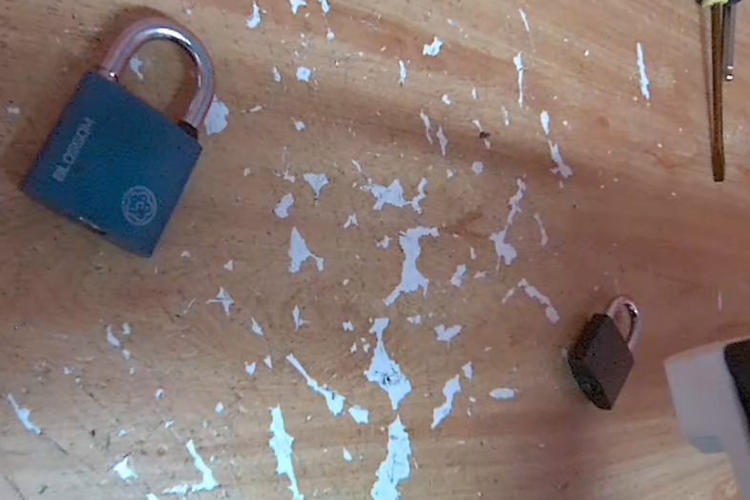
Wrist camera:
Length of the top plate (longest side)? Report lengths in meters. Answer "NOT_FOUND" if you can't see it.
NOT_FOUND

Find a larger blue-grey padlock. Give the pixel, then the depth in meters. Answer "NOT_FOUND" if you can't see it.
(112, 166), 0.173 m

Give a pixel on a brown padlock, and its distance along the optical axis in meters. Answer "NOT_FOUND" if you can't see it.
(604, 353), 0.301 m

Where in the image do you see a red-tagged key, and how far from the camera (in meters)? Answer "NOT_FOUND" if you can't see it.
NOT_FOUND

